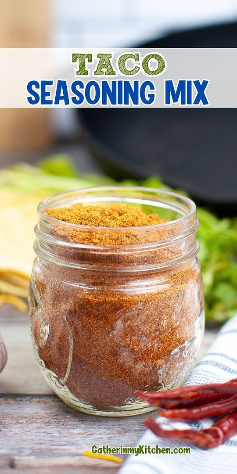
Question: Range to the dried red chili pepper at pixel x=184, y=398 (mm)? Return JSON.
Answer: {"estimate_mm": 325}

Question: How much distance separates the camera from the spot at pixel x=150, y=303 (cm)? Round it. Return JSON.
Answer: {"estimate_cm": 33}

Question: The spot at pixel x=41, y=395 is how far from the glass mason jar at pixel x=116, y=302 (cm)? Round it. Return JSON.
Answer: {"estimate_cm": 7}

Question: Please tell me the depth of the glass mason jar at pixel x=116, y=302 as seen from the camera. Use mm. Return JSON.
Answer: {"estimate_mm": 322}

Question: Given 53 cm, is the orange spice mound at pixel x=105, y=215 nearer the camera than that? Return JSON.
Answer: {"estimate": true}

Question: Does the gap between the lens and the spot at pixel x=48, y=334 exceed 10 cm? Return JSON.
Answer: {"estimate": true}

